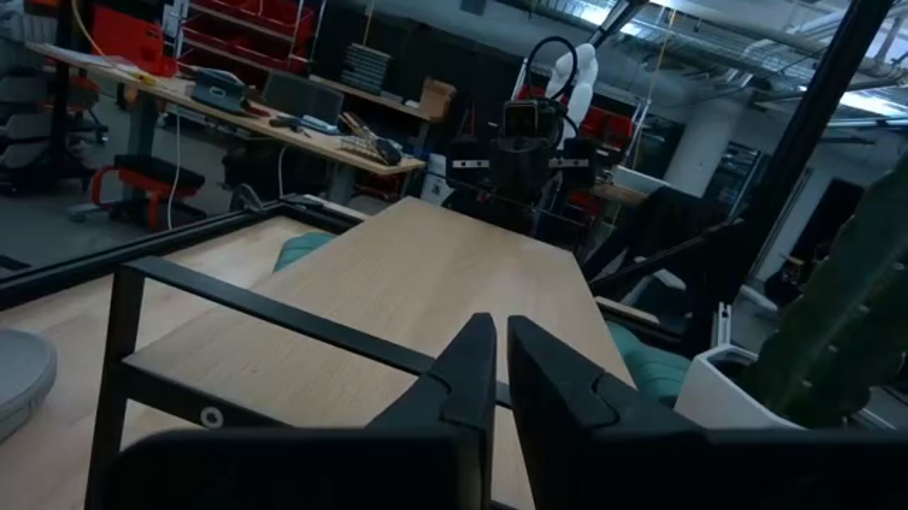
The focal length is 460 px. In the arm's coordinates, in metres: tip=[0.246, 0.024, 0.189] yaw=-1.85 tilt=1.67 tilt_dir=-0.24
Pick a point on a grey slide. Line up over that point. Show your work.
Grey slide: pixel (26, 352)
Spot straight below the gripper: below the image
Gap right in the image ≈ -0.242 m
Gap up in the image ≈ 0.165 m
Image right, in the arm's axes = (cos(yaw), sin(yaw)) = (cos(-1.85), sin(-1.85)) = (-0.276, -0.961)
Image up, in the arm's axes = (-sin(yaw), cos(yaw)) = (0.961, -0.276)
Move = gap right × image right + gap up × image up = -0.242 × (-0.276, -0.961) + 0.165 × (0.961, -0.276) = (0.225, 0.187) m
Target = tip + move = (0.246, 0.024) + (0.225, 0.187) = (0.471, 0.211) m
Length of the move = √(0.225² + 0.187²) = 0.293 m
Lined up before the move (within 0.02 m)? 0.293 ≥ 0.02, so no
